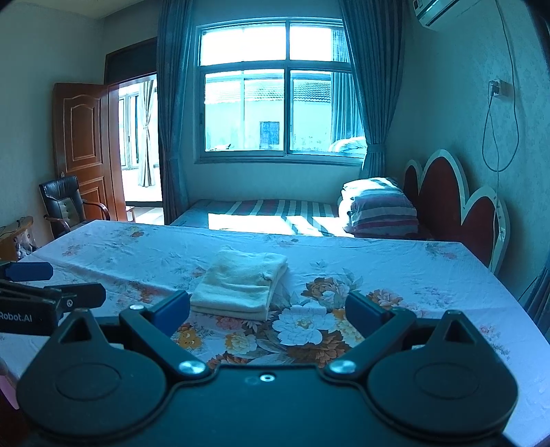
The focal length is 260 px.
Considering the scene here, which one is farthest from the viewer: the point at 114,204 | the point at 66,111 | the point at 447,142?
the point at 114,204

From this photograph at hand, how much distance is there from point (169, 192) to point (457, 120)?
2.451m

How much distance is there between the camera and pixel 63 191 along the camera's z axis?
1.725m

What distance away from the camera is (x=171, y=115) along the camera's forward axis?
2.047m

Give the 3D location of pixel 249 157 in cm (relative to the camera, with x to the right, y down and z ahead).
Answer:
(-18.4, -71.0, 228.9)

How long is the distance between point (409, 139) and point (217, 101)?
185.7 cm

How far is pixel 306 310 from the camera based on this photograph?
554 mm

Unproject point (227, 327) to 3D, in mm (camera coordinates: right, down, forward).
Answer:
(-88, 194, 506)

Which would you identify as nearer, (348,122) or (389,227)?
(389,227)

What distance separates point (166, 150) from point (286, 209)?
1251 millimetres

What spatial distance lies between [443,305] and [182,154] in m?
2.395

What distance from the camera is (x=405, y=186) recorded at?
2.043 meters

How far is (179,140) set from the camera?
7.188 feet

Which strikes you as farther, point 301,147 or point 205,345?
point 301,147

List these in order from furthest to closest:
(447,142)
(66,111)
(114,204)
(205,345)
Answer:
(114,204) → (66,111) → (447,142) → (205,345)

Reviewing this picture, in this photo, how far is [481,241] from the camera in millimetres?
965

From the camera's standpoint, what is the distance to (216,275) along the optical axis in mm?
633

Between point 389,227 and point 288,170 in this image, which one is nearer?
point 389,227

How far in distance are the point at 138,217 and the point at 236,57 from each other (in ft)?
8.527

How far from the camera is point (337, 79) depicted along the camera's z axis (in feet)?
6.663

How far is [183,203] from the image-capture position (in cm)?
236.2

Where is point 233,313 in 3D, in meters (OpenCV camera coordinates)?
(-0.078, 0.169, 0.531)

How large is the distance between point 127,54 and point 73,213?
71.57 inches
